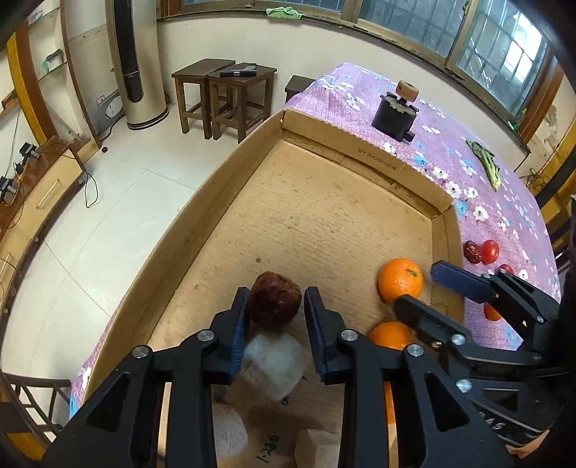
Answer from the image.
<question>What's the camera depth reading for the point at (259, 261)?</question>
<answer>Depth: 14.8 cm.</answer>
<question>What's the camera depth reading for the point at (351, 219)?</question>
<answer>Depth: 18.1 cm.</answer>
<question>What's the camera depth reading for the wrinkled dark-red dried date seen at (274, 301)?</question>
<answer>Depth: 9.9 cm.</answer>
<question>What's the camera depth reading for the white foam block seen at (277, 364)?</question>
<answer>Depth: 11.0 cm.</answer>
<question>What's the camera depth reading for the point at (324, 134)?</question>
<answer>Depth: 19.3 cm.</answer>
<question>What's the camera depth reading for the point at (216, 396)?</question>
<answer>Depth: 10.0 cm.</answer>
